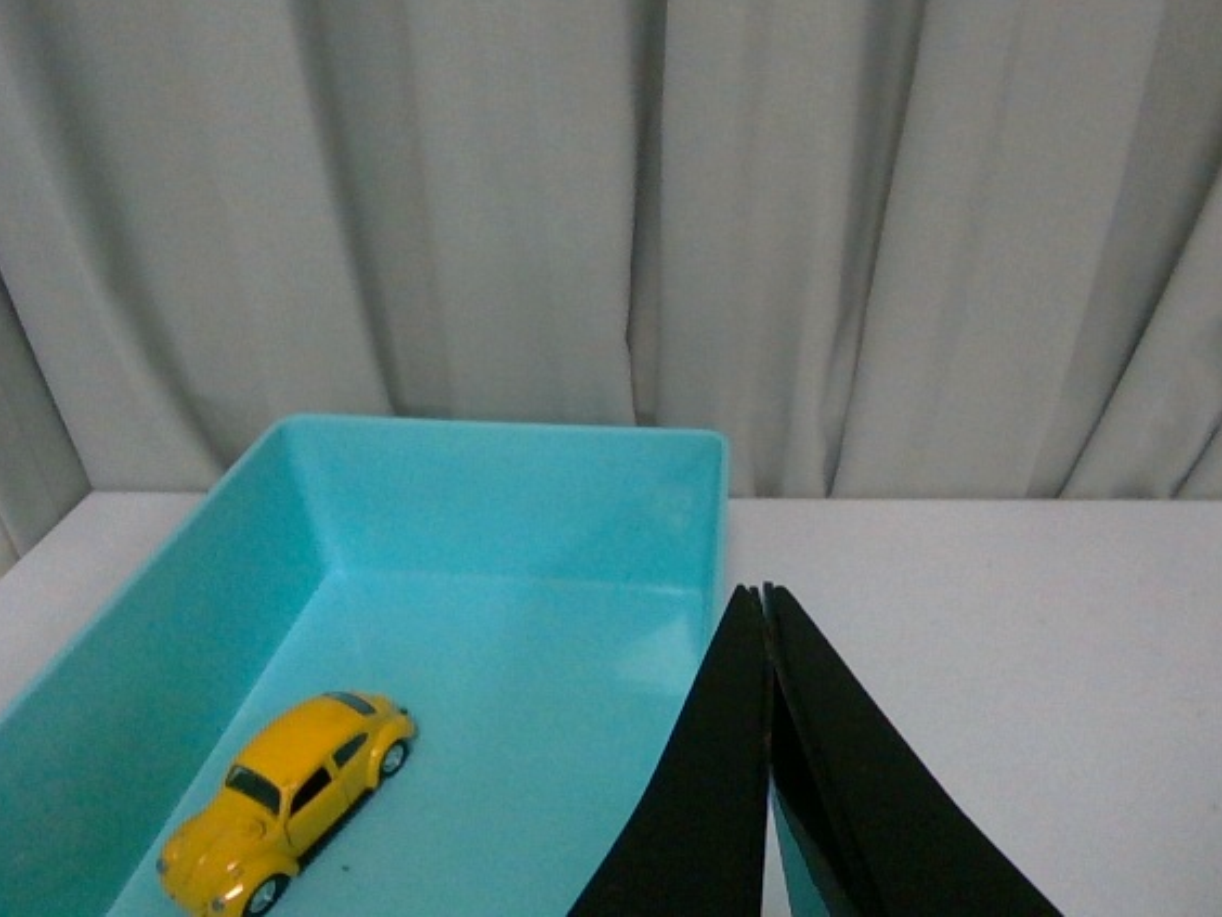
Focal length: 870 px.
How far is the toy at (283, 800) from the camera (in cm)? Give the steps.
True span ≈ 4.6 cm
Edge pixels: (236, 756), (322, 836)
Span in pixels = sqrt((322 - 236)^2 + (836 - 756)^2) = 117 px
Distance = focal length * true span / span in pixels = 870 * 4.6 / 117 = 34.2 cm
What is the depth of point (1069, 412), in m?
0.525
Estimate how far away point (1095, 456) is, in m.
0.539
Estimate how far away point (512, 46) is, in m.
0.405
